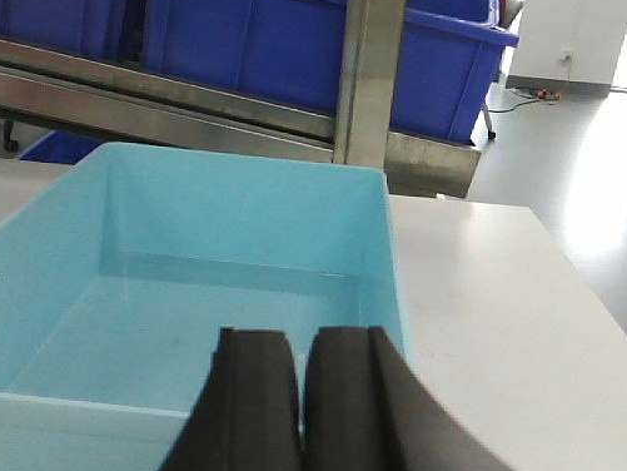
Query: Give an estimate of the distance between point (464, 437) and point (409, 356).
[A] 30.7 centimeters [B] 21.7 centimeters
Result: B
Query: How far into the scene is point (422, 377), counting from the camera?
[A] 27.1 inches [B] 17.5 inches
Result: B
